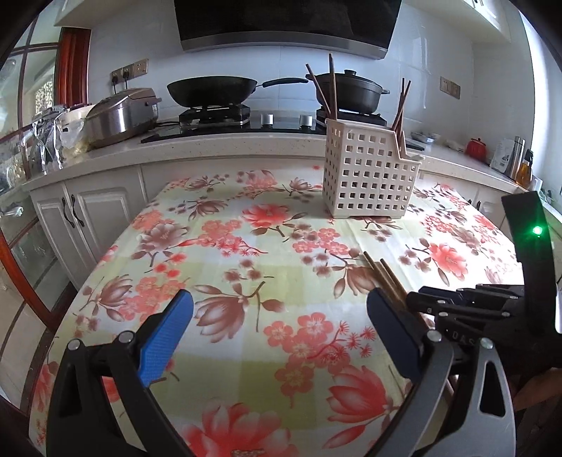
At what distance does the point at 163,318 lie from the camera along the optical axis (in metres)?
0.080

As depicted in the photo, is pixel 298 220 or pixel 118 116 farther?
pixel 118 116

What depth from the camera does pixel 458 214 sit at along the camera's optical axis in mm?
381

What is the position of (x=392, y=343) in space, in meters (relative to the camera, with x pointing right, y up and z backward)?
(0.050, -0.050, -0.078)

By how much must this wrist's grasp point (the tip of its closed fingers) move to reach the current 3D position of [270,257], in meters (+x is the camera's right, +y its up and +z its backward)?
(-0.012, 0.004, -0.127)

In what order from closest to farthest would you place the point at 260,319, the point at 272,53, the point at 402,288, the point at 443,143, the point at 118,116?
1. the point at 260,319
2. the point at 402,288
3. the point at 118,116
4. the point at 272,53
5. the point at 443,143

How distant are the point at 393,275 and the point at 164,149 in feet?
1.637

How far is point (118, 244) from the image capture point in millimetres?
263

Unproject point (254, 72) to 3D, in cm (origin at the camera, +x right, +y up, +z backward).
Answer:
(-11.9, 72.2, -79.1)

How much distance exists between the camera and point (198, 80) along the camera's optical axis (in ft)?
1.530

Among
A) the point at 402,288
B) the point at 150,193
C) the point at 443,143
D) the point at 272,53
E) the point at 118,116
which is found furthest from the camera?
the point at 443,143

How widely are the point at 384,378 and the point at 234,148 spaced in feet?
1.494

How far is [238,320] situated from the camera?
182mm

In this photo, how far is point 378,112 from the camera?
2.915ft

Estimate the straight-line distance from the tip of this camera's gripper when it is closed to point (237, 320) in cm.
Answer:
7.9

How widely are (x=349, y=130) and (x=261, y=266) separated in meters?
0.208

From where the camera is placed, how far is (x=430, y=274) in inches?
8.99

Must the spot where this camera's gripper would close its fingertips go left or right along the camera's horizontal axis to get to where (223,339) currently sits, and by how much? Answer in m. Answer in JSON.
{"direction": "left", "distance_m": 0.048}

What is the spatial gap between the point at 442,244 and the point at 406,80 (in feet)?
3.333

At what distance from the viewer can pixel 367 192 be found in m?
0.310

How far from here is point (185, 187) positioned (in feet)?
1.424

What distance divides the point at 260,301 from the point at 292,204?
210mm

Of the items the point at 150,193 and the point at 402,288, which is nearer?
the point at 402,288

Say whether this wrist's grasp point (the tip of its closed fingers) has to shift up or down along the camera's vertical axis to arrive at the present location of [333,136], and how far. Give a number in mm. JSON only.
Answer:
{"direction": "up", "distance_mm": 175}

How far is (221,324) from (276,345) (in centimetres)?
5.2

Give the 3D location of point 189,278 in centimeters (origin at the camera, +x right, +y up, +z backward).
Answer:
(-10.1, -5.2, -22.2)

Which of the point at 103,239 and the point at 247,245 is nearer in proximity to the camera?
the point at 247,245
